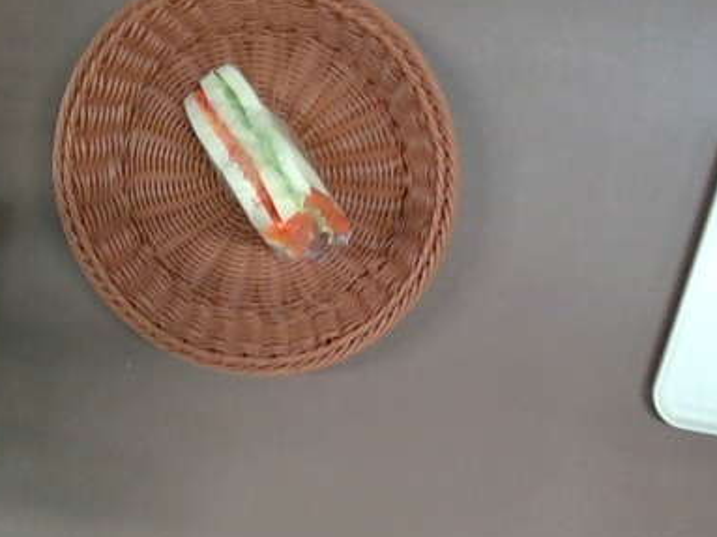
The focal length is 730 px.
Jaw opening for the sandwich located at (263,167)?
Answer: 5.1 cm
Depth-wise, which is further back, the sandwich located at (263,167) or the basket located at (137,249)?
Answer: the basket
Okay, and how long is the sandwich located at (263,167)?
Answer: 15.1 cm
